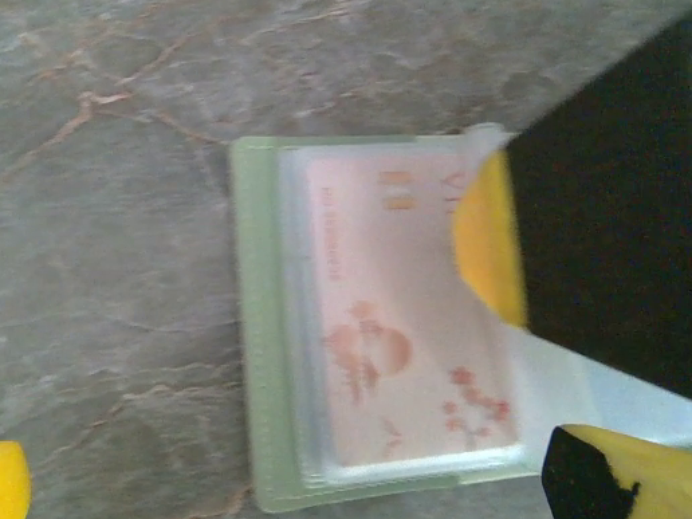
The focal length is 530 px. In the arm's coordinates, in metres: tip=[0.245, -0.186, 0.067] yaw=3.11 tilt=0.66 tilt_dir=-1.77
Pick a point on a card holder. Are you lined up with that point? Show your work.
Card holder: pixel (254, 339)
Going straight down, the gripper lands at: (261, 421)
Gap right in the image ~ -0.002 m
Gap up in the image ~ 0.023 m
Image right, in the arm's axes = (cos(yaw), sin(yaw)) = (cos(3.11), sin(3.11)) = (-1.000, 0.032)
Image up, in the arm's axes = (-sin(yaw), cos(yaw)) = (-0.032, -1.000)
Move = gap right * image right + gap up * image up = -0.002 * (-1.000, 0.032) + 0.023 * (-0.032, -1.000) = (0.001, -0.023) m
Target = tip + move = (0.245, -0.186) + (0.001, -0.023) = (0.246, -0.209) m
Length of the move = sqrt(0.001**2 + (-0.023)**2) = 0.023 m
Lined up (within 0.02 m)? 0.023 >= 0.02, so no
